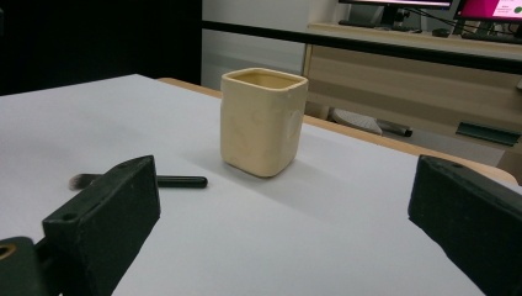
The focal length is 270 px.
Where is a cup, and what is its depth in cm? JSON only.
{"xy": [265, 93], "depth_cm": 26.2}
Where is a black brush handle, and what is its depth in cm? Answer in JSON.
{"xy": [168, 181], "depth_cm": 28.4}
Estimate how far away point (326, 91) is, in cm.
153.3
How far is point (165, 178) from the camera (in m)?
0.285
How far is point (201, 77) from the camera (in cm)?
184.3
